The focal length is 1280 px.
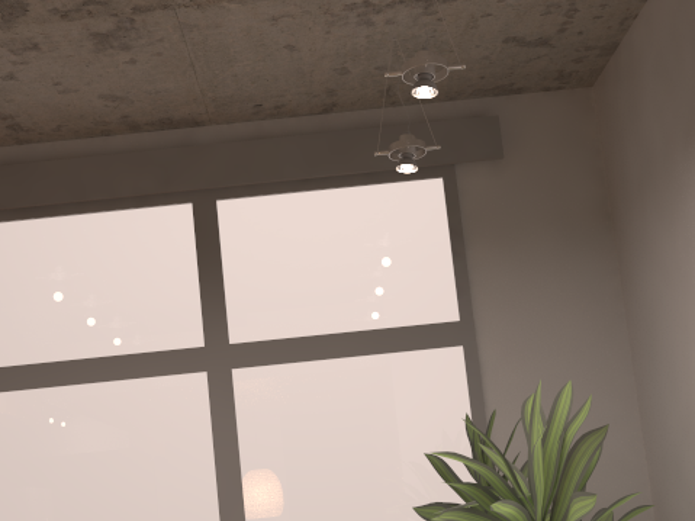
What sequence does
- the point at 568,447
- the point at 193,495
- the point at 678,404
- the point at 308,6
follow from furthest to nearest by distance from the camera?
the point at 193,495, the point at 678,404, the point at 308,6, the point at 568,447

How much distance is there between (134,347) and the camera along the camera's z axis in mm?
5062

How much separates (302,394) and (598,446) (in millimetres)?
1833

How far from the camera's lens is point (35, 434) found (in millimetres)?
4989

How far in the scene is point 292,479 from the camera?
4.97 m

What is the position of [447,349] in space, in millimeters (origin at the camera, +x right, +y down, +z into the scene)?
(394, 351, 5078)

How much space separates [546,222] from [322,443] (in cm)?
126

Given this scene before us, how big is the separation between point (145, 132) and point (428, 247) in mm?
1246

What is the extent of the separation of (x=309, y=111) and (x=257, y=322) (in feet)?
2.90

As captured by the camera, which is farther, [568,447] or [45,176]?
[45,176]

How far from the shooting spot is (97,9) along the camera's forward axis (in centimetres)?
395

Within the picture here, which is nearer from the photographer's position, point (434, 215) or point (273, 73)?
point (273, 73)

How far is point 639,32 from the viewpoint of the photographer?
4.54m

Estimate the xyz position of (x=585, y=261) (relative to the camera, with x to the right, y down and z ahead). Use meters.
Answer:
(0.95, 0.01, 5.16)

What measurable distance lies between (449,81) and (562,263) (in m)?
0.85

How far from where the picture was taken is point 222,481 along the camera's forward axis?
4.96m

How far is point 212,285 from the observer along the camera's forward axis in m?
5.11

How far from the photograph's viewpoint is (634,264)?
4.90 metres

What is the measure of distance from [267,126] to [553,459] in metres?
2.29

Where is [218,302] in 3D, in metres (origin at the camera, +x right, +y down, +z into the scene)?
(-0.52, 0.17, 5.09)

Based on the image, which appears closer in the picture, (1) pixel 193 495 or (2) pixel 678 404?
(2) pixel 678 404

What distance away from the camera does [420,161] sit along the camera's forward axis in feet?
17.0

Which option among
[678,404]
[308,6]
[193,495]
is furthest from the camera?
[193,495]
